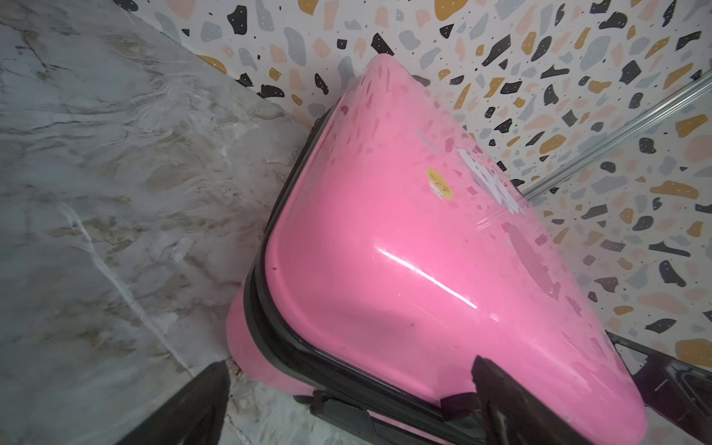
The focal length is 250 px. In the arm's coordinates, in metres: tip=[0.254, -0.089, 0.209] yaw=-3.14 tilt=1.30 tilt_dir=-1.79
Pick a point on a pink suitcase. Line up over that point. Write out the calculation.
Pink suitcase: pixel (385, 251)
Spot straight below the gripper: (207, 429)
Gap right in the picture ≈ 0.005 m
Gap up in the picture ≈ 0.045 m
Picture right, in the arm's axes = (cos(yaw), sin(yaw)) = (cos(-3.14), sin(-3.14)) = (-1.000, -0.002)
Picture up, in the arm's axes = (-sin(yaw), cos(yaw)) = (0.002, -1.000)
Move = gap right * picture right + gap up * picture up = 0.005 * (-1.000, -0.002) + 0.045 * (0.002, -1.000) = (-0.005, -0.045) m
New position = tip + move = (0.254, -0.089) + (-0.005, -0.045) = (0.249, -0.134) m
Distance to move = sqrt((-0.005)^2 + (-0.045)^2) = 0.045 m
Already lined up (within 0.02 m)? 0.045 >= 0.02, so no
